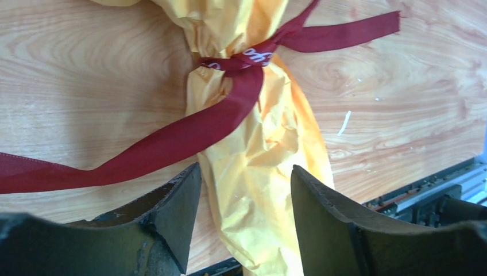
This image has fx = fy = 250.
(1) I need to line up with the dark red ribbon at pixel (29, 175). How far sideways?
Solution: 12.1 cm to the left
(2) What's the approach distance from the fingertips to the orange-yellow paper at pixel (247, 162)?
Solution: 1.3 cm
